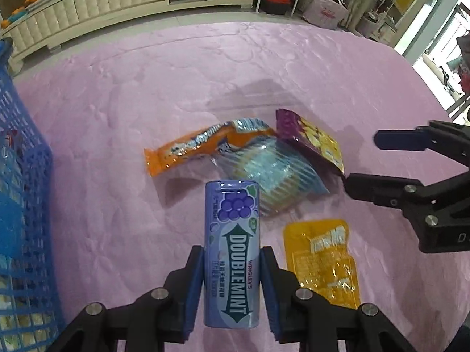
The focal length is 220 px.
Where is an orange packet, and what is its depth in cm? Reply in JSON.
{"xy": [187, 150], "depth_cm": 16.1}
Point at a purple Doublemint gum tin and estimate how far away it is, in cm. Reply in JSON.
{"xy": [232, 255], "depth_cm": 9.9}
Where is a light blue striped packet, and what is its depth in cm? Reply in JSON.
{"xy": [274, 175], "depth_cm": 16.0}
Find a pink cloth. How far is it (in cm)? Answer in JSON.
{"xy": [154, 78], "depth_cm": 21.7}
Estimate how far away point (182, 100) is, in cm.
20.7
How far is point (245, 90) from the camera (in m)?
0.22
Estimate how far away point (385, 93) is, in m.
0.28
